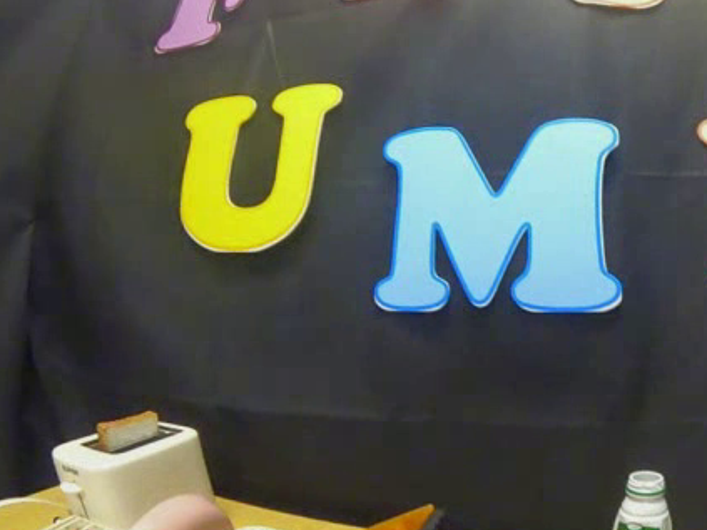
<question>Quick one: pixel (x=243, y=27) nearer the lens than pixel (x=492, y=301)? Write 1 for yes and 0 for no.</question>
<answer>0</answer>
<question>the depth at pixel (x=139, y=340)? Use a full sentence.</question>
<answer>From where the picture was taken, pixel (x=139, y=340) is about 0.95 meters away.</answer>
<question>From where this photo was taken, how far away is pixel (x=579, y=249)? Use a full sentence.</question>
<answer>The range from the camera to pixel (x=579, y=249) is 0.68 meters.</answer>
